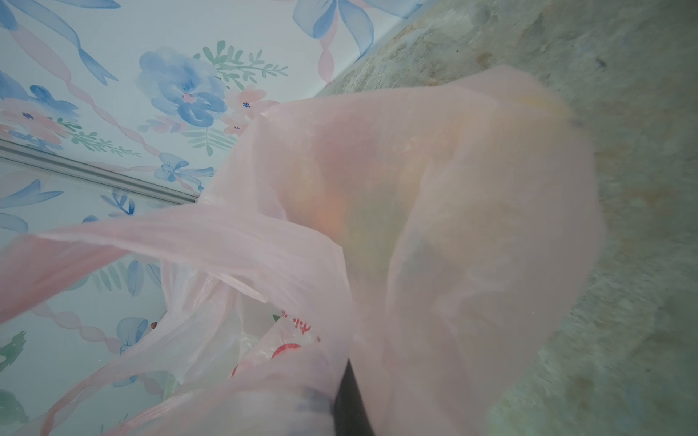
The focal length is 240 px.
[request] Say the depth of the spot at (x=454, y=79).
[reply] 23.9 cm.
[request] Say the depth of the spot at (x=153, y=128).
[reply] 50.4 cm.
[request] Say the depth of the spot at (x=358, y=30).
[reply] 33.9 cm.
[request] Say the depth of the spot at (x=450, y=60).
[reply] 24.6 cm.
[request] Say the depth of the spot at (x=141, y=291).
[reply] 65.0 cm.
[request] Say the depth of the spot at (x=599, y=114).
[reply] 16.2 cm.
